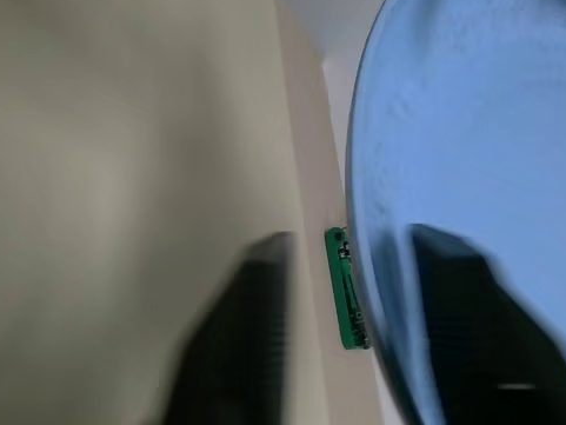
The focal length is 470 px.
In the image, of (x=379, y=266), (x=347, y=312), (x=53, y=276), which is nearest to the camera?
(x=379, y=266)

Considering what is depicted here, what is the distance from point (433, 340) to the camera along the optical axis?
7.2cm

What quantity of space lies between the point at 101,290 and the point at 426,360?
0.663 ft

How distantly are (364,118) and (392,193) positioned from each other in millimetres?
19

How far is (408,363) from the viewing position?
0.08 meters

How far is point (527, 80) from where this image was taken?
14.1cm

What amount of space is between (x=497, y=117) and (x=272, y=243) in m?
0.09

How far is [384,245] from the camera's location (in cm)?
9.3

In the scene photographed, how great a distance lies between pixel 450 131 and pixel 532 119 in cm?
3.6

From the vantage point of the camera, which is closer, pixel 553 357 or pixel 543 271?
pixel 553 357

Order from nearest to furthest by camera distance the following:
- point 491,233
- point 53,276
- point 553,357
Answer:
point 553,357 < point 491,233 < point 53,276

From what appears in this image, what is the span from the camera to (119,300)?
248mm

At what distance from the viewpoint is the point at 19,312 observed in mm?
197

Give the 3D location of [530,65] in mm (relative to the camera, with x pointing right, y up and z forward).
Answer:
(77, 46, 142)

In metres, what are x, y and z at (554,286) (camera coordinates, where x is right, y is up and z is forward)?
(0.076, -0.021, 0.126)

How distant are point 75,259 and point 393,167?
17.8cm

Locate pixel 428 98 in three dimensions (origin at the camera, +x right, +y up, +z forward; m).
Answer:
(0.039, 0.030, 0.122)

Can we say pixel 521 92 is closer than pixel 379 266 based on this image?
No

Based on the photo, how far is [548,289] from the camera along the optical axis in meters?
0.12

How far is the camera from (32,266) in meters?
0.21

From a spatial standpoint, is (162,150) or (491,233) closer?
(491,233)

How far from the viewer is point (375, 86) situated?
0.11 m

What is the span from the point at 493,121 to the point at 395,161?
0.139 feet
